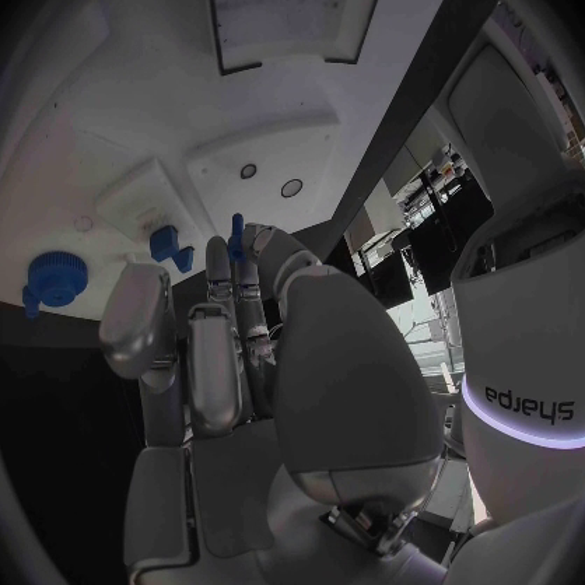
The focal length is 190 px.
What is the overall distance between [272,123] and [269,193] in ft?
0.201

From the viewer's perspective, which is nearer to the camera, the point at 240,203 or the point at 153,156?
the point at 153,156

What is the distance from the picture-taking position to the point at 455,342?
2.563m

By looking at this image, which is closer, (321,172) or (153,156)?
(153,156)

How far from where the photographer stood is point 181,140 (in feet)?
0.282

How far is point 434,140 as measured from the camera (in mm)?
640

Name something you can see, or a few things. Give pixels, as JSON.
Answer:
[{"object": "blue gear", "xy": [52, 276]}]

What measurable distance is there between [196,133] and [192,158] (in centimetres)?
1.4

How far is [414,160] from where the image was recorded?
78.0 centimetres

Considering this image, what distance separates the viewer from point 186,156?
0.096 metres

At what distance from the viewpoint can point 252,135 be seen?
0.103 m

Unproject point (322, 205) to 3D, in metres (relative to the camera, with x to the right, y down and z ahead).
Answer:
(0.039, -0.091, 0.233)

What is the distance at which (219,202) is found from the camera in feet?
0.465

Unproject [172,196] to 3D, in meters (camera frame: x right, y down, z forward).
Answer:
(-0.085, -0.056, 0.113)

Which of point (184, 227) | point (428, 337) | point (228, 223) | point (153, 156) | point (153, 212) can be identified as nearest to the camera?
point (153, 156)

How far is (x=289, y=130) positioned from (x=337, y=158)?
7.2 centimetres

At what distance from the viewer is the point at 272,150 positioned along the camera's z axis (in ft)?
0.391

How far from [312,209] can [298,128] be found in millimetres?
122
